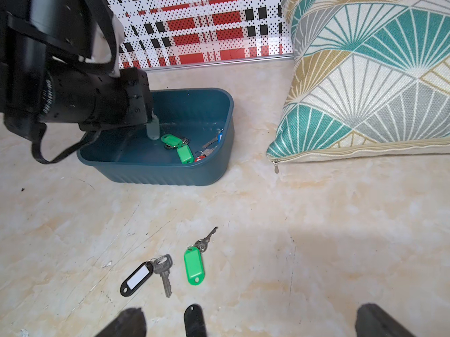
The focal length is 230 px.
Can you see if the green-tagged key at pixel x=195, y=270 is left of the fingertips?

yep

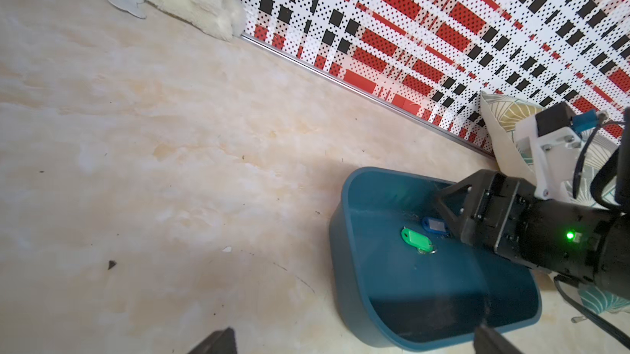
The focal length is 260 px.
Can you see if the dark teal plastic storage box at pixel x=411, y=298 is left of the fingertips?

nope

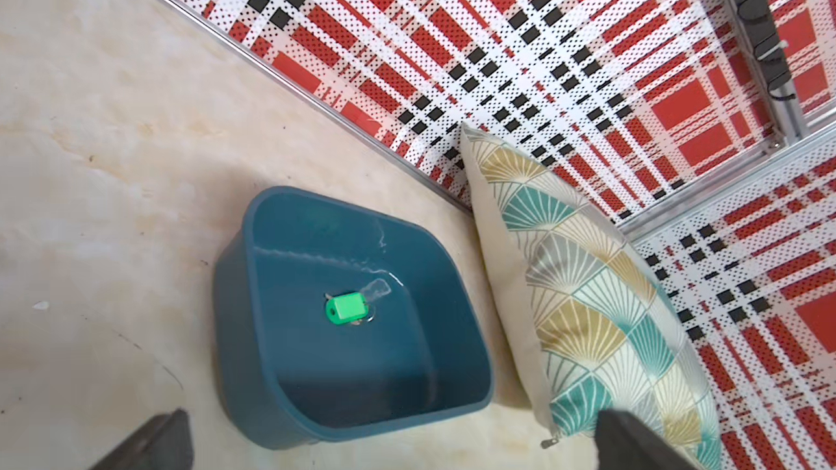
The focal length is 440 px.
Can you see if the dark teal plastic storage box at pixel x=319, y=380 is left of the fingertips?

yep

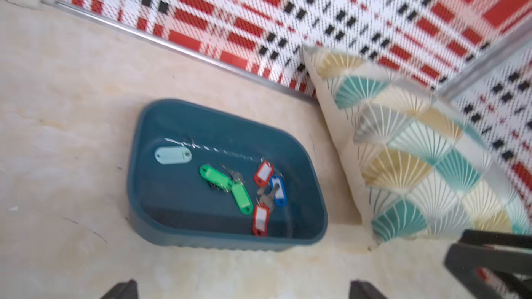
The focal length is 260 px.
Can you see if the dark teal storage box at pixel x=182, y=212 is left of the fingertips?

yep

